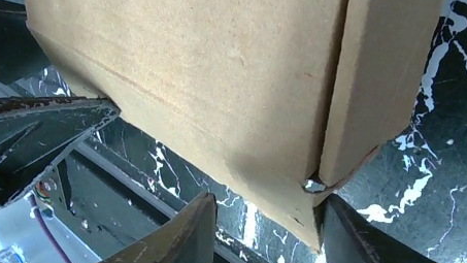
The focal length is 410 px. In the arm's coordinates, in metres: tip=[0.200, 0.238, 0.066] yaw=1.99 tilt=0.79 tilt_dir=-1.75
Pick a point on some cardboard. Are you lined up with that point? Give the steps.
Cardboard: pixel (256, 32)
Spot straight below the gripper: (270, 203)
Error right in the picture ≈ 0.004 m
Error up in the picture ≈ 0.064 m
Picture right, in the arm's axes = (cos(yaw), sin(yaw)) = (cos(1.99), sin(1.99)) = (-0.407, 0.913)
Picture up, in the arm's axes = (-sin(yaw), cos(yaw)) = (-0.913, -0.407)
Move = error right * picture right + error up * picture up = 0.004 * (-0.407, 0.913) + 0.064 * (-0.913, -0.407) = (-0.060, -0.022) m
Target = tip + move = (0.200, 0.238) + (-0.060, -0.022) = (0.140, 0.216) m
Length of the move = sqrt((-0.060)^2 + (-0.022)^2) = 0.064 m
Lined up (within 0.02 m)? 0.064 >= 0.02, so no
